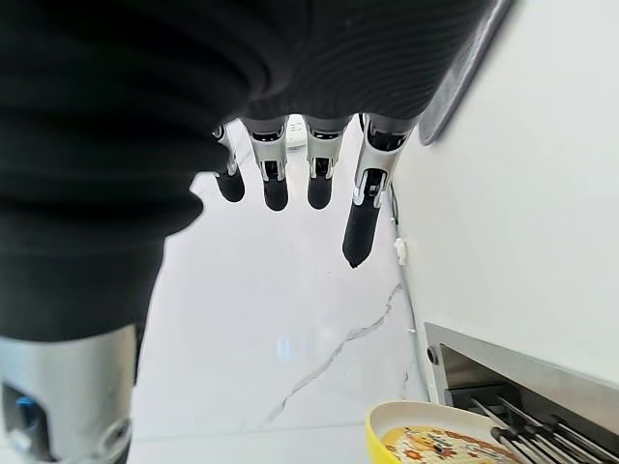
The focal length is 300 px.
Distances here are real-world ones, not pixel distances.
The distance separating the point at (21, 192) and the point at (495, 240) is roughly 11.5 in.
In camera coordinates, the point at (337, 90) has a depth of 2.9 in.
The distance from the camera to the point at (368, 355) is 23.5 in.
In this image, the depth of the point at (21, 192) is roughly 1.9 in.
Of the point at (128, 391) and the point at (589, 289), the camera is closer to the point at (128, 391).
The camera is separated from the point at (495, 240) by 9.9 in.
